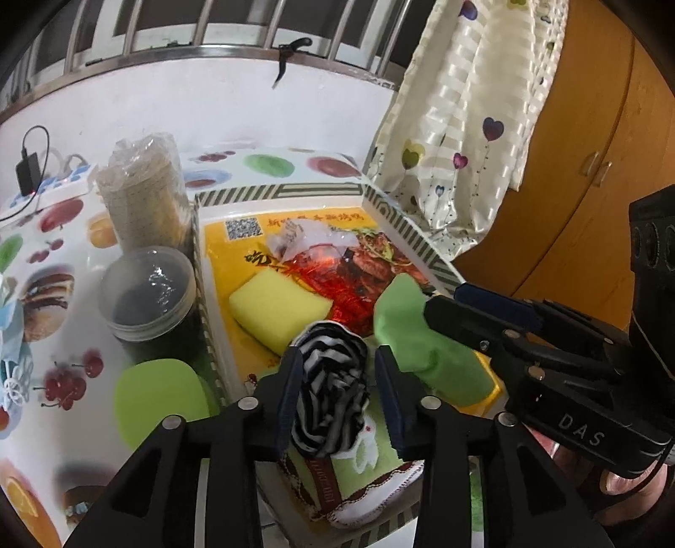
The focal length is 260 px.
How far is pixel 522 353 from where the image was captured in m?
0.081

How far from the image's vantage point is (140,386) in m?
0.086

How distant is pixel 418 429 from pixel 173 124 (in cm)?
56.0

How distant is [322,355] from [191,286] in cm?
8.6

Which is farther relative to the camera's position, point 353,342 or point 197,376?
point 353,342

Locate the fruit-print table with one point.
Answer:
[59, 295]

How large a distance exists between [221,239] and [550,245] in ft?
3.015

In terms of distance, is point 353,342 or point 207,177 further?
point 207,177

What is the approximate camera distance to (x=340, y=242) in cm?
21.5

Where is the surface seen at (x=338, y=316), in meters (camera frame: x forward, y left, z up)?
(0.189, -0.002, -0.022)

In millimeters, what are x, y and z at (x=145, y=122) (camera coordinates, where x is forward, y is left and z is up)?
(312, 355, 306)

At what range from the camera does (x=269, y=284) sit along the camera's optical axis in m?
0.181

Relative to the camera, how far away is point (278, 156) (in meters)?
0.436

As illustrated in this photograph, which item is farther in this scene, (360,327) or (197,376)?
(360,327)

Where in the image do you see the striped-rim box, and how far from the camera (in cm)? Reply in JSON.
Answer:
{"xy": [405, 228], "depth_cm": 29.6}

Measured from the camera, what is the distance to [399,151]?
1.876 feet

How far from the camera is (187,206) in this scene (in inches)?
7.39

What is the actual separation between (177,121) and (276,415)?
0.529 metres

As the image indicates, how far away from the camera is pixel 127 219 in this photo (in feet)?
0.418
